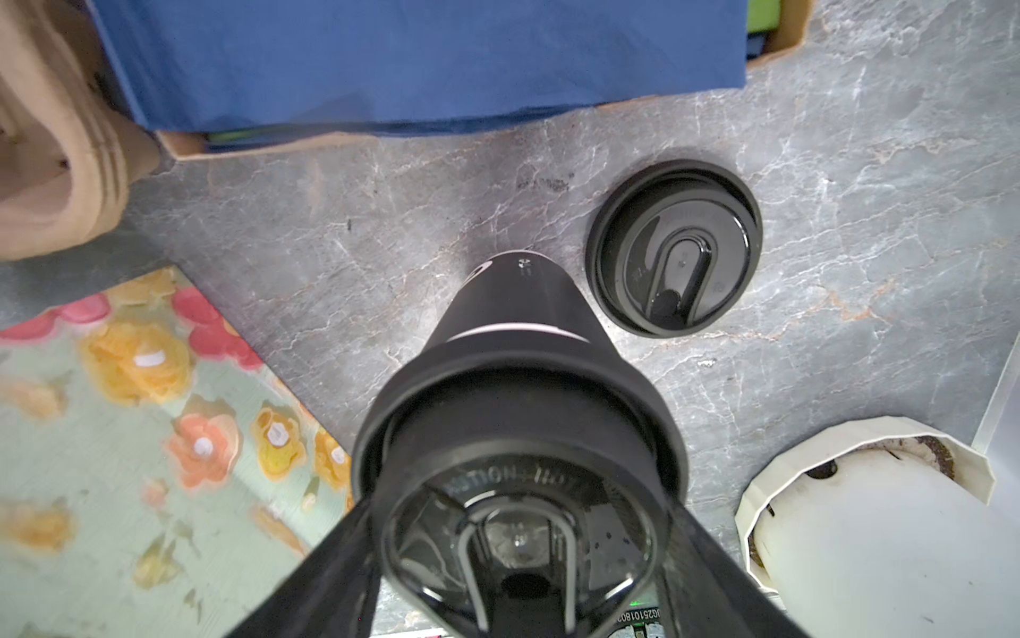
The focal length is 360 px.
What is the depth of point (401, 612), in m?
0.33
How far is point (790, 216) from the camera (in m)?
0.19
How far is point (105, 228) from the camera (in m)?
0.14
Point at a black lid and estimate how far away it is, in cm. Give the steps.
Pixel: (674, 240)
Endpoints: (621, 185), (727, 309)
Size in the image = √((727 − 621)² + (309 − 185)²) = 163 px
Actual size ≈ 8.2 cm
Depth = focal length × actual size ÷ size in the image = 360 × 8.2 ÷ 163 = 18.1 cm
